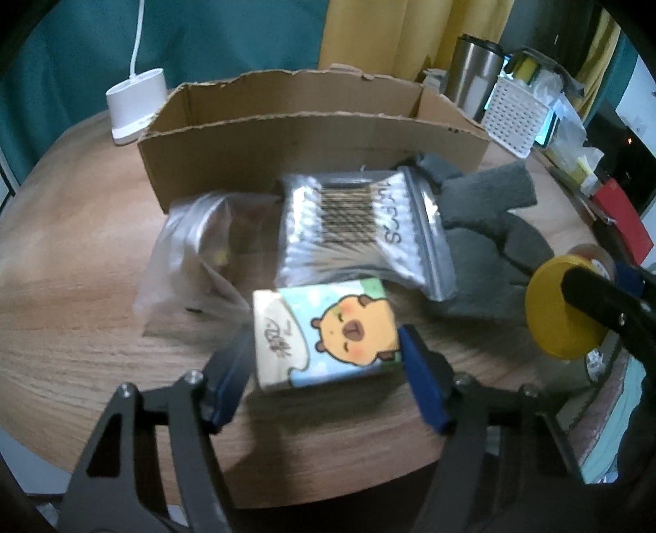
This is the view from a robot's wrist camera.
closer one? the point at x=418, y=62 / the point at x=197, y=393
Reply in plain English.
The point at x=197, y=393 is in front.

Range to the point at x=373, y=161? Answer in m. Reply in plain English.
About 0.152m.

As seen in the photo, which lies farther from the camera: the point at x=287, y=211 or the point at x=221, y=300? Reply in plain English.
That's the point at x=287, y=211.

